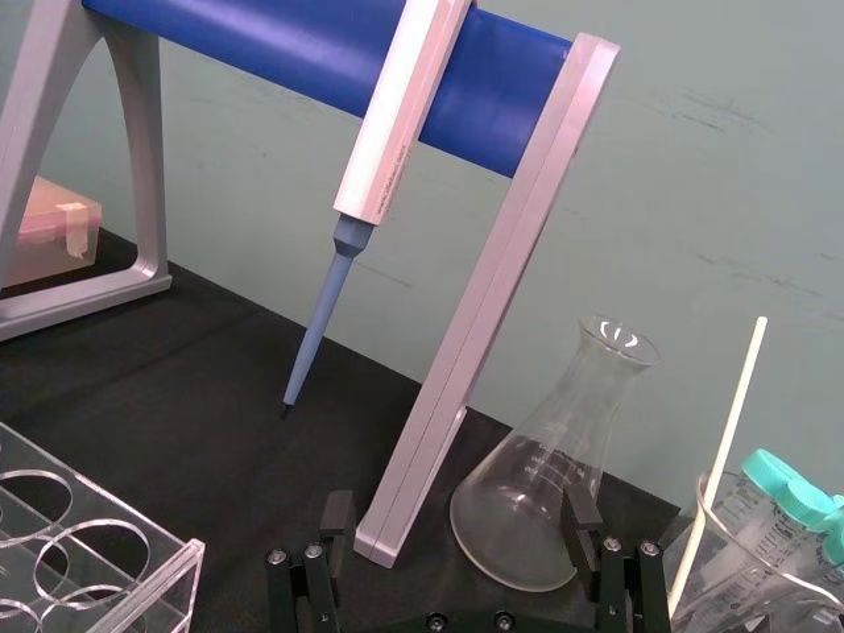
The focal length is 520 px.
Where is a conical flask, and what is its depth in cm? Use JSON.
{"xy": [561, 462], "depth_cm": 26.3}
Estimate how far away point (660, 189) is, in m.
0.573
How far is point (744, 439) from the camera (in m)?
0.627
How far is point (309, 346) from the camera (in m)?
0.255
